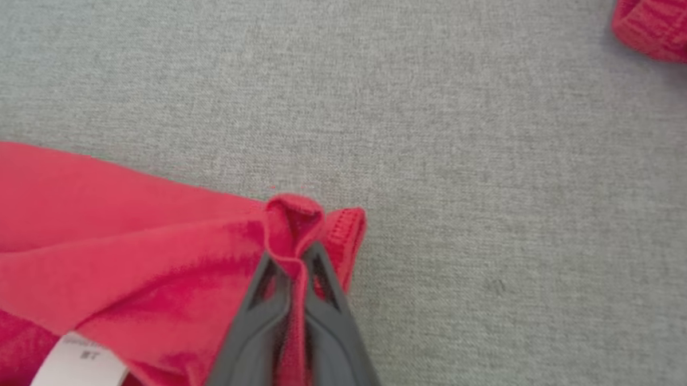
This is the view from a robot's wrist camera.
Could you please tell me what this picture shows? A dark gripper is at a fold of red fabric lying on a grey, woven-looking surface.
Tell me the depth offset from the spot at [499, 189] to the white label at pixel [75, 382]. -4.1 cm
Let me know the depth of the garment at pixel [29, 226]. 12.4 cm
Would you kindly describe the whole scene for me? Soft red fabric with a white label lies across the left and bottom of the view, on a grey textured surface. Dark gripper fingers reach in from the bottom edge, with a fold of the fabric between them. Another bit of red fabric is partly visible in the top right corner.
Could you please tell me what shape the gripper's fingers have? They are tapered, narrowing towards their tips.
